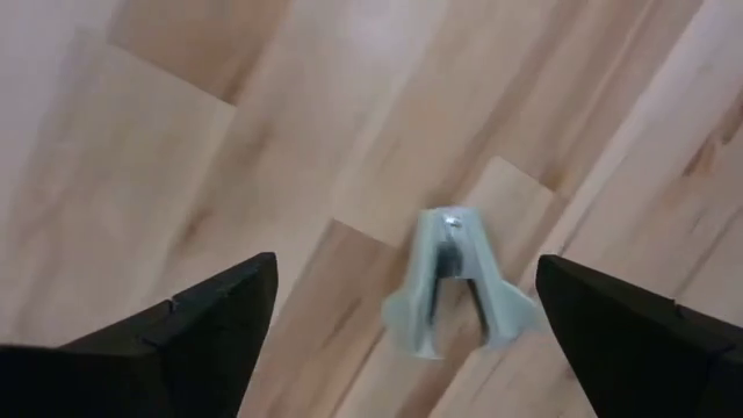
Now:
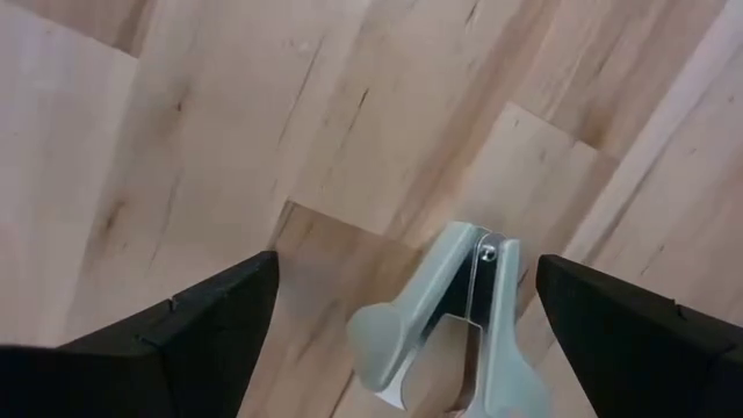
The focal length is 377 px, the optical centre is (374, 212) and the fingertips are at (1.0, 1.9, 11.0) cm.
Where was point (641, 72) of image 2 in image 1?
[584, 142]
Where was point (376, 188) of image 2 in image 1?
[397, 212]
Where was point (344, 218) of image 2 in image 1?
[372, 234]
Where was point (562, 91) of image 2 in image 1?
[532, 151]
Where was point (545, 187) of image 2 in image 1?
[517, 216]
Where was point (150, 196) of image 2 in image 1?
[227, 211]
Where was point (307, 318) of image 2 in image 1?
[335, 315]
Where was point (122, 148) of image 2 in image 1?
[212, 173]
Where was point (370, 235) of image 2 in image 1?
[390, 247]
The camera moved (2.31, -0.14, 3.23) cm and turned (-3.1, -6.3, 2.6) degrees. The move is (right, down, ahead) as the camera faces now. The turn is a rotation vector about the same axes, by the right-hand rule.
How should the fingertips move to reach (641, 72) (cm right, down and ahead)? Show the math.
Match in image 1: (584, 142)
Lens distortion: small
Corrected for the turn = (584, 142) rotated by (3.1, 6.3, -2.6) degrees = (641, 103)
Disparity in y = 103 - 72 = 31 px
Pixels from centre = 103 - 212 = -109 px
Depth = (focal length * move down - pixels from centre * move ahead) / disparity = (377 * (-0.14) - (-109) * 3.23) / 31 = (-52.78 - (-352.07)) / 31 = 299.29 / 31 = 9.7 cm
Right of the camera = (x - centre x) * depth / focal length = (641 - 374) * 9.7 / 377 = 6.9 cm
Down from the camera = (y - centre y) * depth / focal length = (72 - 212) * 9.7 / 377 = -3.6 cm
From the fingertips = (right, down, depth) - fingertips = (6.9, -3.6, 9.7) - (1.0, 1.9, 11.0) = (5.9, -5.5, -1.3) cm
Between the fingers? no
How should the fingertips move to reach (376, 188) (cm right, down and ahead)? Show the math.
Match in image 1: (397, 212)
Lens distortion: small
Corrected for the turn = (397, 212) rotated by (3.1, 6.3, -2.6) degrees = (439, 189)
Disparity in x = 439 - 376 = 63 px
Pixels from centre = 439 - 374 = 65 px
Depth = (focal length * move right - pixels from centre * move ahead) / disparity = (377 * 2.31 - 65 * 3.23) / 63 = (870.87 - 209.95) / 63 = 660.92 / 63 = 10.5 cm
Right of the camera = (x - centre x) * depth / focal length = (376 - 374) * 10.5 / 377 = 0.1 cm
Down from the camera = (y - centre y) * depth / focal length = (188 - 212) * 10.5 / 377 = -0.7 cm
From the fingertips = (right, down, depth) - fingertips = (0.1, -0.7, 10.5) - (1.0, 1.9, 11.0) = (-0.9, -2.6, -0.5) cm
Between the fingers? no
